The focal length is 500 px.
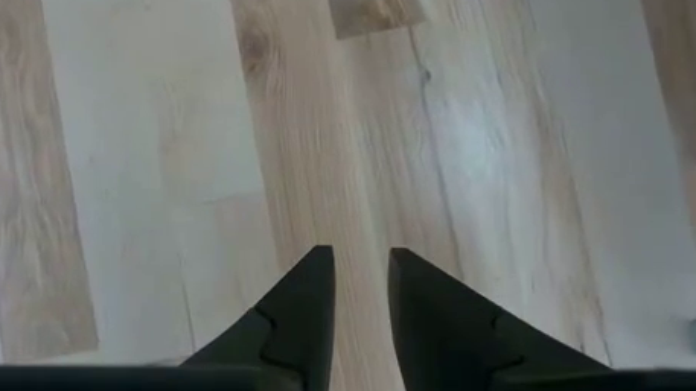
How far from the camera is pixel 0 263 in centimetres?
21.8

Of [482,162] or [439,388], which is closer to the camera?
[439,388]

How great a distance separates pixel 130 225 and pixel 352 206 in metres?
0.101

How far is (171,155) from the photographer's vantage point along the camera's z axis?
0.716 feet

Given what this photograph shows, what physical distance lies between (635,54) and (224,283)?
0.205 metres

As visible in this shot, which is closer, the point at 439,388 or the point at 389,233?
the point at 439,388

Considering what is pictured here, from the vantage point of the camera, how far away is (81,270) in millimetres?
218

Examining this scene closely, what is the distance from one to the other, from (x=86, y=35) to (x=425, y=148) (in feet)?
0.538

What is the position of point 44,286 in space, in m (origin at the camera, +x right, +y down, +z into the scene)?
(-0.139, 0.042, 0.218)

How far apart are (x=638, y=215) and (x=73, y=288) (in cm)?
25.1

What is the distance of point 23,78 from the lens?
0.219 meters

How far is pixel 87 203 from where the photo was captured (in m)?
0.218

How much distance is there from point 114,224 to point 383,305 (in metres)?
0.126

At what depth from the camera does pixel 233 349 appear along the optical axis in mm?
62

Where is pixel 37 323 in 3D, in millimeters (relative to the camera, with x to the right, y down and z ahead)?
(-143, 59, 217)

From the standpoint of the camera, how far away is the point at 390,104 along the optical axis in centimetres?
21.8

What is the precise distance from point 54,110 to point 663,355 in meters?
0.289

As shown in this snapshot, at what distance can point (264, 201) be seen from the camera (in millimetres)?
218

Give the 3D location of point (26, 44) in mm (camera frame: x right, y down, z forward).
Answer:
(-151, -71, 219)

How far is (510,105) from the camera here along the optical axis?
21.8cm

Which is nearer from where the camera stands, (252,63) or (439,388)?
(439,388)
